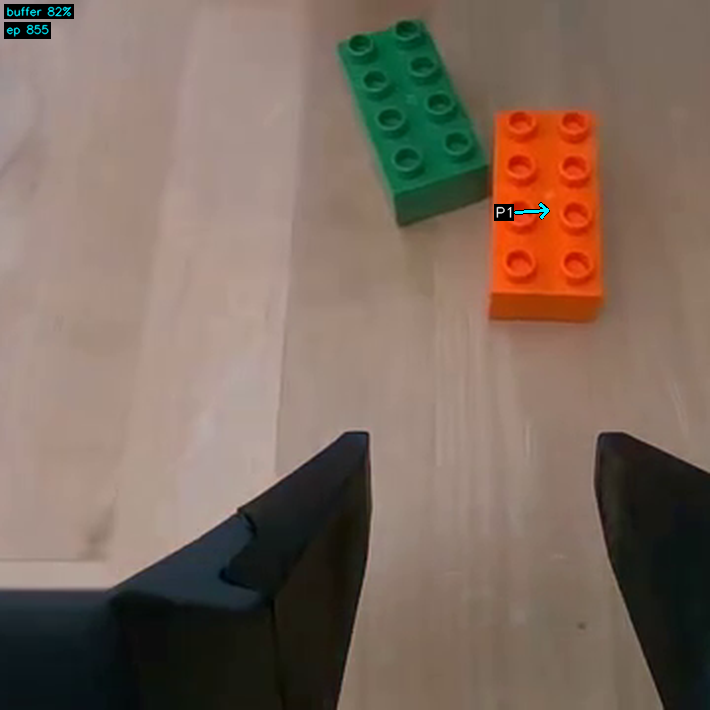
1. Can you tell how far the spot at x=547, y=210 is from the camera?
188 millimeters
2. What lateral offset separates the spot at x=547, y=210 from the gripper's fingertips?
26 millimeters to the right
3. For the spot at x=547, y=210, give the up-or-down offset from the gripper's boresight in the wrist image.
33 millimeters up
